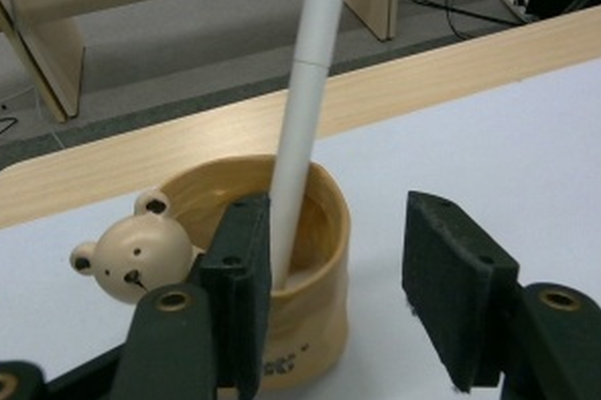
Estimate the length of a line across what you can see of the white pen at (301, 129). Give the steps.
Real size ≈ 1.3 cm
Opposite edges: (282, 126), (316, 133)
Size in the image = √((316 − 282)² + (133 − 126)²) = 35 px
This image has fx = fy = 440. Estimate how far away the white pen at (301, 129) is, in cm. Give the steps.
Distance from the camera = focal length × real size ÷ size in the image = 440 × 1.3 ÷ 35 = 16.3 cm
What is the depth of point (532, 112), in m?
0.30
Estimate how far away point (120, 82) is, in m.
1.69
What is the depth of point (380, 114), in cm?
34.5
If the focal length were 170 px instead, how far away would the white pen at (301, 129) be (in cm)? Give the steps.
Distance from the camera = focal length × real size ÷ size in the image = 170 × 1.3 ÷ 35 = 6.3 cm
